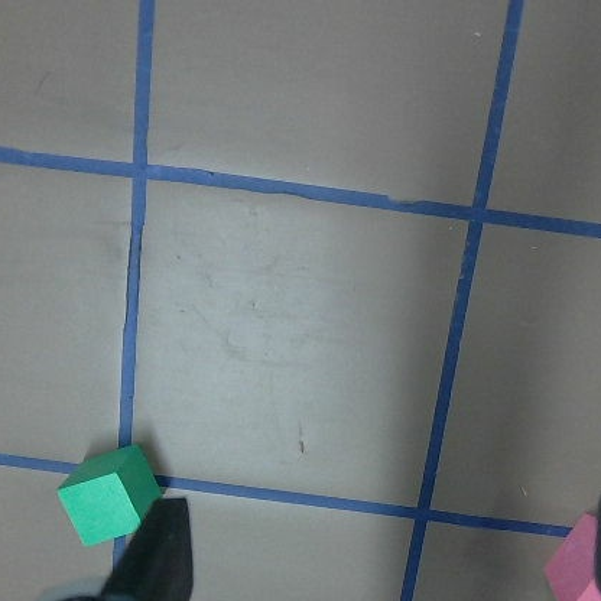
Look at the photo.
Q1. Is the gap between the fingertips and the green cube located at (106, 497) smaller than 900 mm?
A1. yes

Q2. What's the spacing between the jaw tips and the pink cube located at (571, 567)? Use mm.
A2. 410

